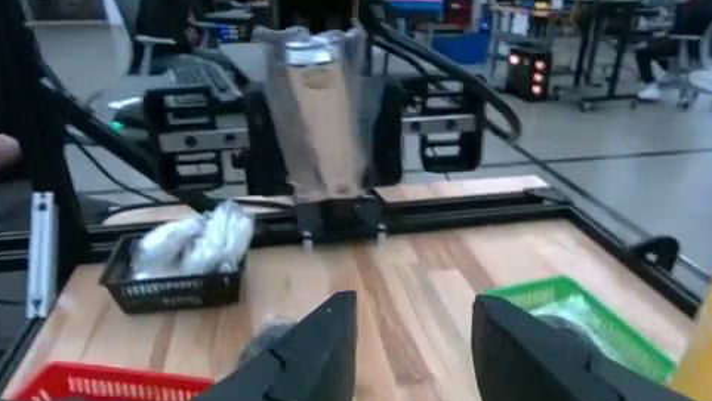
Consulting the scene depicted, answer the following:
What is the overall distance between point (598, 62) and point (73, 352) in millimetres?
5588

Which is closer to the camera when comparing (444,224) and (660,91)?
(444,224)

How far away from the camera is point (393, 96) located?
0.849 ft

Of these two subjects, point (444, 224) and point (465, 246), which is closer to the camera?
point (465, 246)

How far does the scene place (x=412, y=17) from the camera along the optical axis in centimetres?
96.8

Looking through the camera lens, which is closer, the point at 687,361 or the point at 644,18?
the point at 687,361

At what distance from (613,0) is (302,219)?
4.968 metres

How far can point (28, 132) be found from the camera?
56.6 centimetres

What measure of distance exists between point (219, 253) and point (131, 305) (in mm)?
113

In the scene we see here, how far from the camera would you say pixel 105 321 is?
1.769 ft

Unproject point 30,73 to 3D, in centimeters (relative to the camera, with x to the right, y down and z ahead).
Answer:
(-35.9, -14.0, 54.5)

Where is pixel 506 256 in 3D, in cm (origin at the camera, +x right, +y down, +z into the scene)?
(21.1, 7.9, 66.1)

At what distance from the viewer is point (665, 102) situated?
497.4cm

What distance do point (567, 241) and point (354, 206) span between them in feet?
1.048

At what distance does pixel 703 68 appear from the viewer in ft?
14.488

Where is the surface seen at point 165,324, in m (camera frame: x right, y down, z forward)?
(-0.213, 0.139, 0.533)

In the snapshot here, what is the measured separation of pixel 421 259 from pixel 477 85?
1.328ft

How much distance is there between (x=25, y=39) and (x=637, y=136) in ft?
14.565

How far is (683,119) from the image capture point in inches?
174.91

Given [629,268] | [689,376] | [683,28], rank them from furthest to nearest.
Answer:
[683,28] > [629,268] > [689,376]

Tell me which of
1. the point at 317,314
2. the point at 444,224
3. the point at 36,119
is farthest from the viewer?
the point at 444,224

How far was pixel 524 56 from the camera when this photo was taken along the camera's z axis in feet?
16.324

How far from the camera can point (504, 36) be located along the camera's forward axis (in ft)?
17.521
